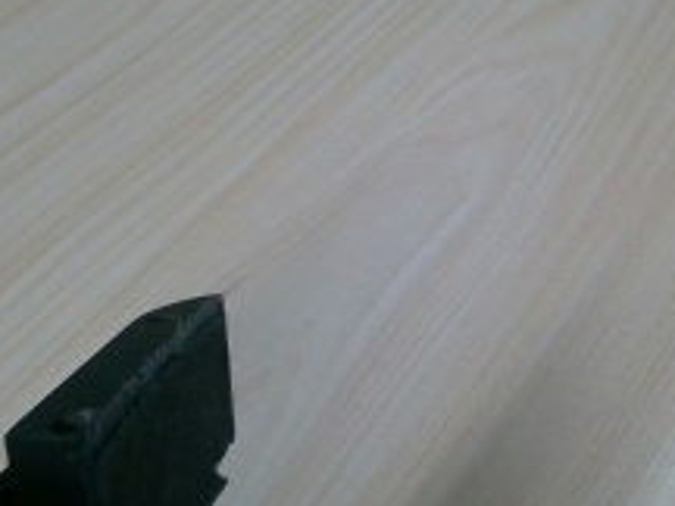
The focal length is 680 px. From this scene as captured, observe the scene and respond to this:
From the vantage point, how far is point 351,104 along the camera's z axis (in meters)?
0.225

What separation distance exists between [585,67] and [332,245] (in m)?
0.107

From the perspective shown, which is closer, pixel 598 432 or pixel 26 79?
pixel 598 432

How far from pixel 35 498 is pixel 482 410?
0.398ft

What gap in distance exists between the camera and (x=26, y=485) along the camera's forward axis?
69mm

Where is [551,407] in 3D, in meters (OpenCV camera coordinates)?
(0.055, 0.040, 0.167)

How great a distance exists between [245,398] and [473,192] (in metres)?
0.089

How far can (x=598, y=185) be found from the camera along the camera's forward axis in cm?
19.9

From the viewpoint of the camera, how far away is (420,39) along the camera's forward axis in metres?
0.237

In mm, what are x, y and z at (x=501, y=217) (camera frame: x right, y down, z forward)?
(49, -11, 197)

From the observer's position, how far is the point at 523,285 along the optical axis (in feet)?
0.608

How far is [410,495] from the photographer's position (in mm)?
161

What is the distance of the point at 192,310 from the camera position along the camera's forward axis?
0.093 meters

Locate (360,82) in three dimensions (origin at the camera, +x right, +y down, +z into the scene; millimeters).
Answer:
(9, -56, 229)

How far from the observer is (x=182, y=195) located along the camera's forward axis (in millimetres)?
213

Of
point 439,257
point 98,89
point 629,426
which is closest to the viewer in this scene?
point 629,426

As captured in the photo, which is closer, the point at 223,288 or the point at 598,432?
the point at 598,432

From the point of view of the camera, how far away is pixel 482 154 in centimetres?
20.9

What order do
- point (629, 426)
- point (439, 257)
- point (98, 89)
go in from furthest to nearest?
point (98, 89) > point (439, 257) > point (629, 426)

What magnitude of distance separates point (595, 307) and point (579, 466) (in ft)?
0.147

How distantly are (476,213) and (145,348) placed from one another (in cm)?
13.4

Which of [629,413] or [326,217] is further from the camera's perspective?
[326,217]
